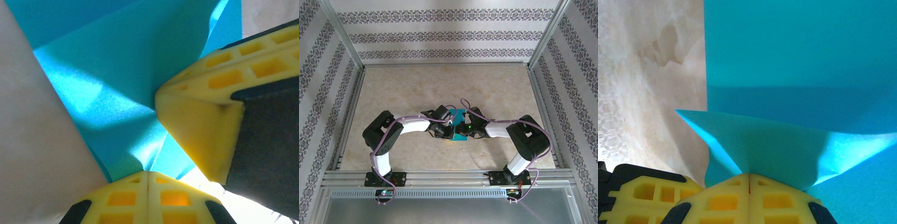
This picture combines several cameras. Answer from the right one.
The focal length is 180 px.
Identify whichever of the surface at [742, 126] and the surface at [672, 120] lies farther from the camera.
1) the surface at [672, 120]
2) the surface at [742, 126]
1) the surface at [672, 120]

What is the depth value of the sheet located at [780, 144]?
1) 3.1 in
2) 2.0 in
1) 3.1 in

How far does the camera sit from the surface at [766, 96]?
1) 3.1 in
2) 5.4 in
1) 3.1 in

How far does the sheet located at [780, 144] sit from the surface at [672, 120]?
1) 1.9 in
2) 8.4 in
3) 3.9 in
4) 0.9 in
3) 3.9 in

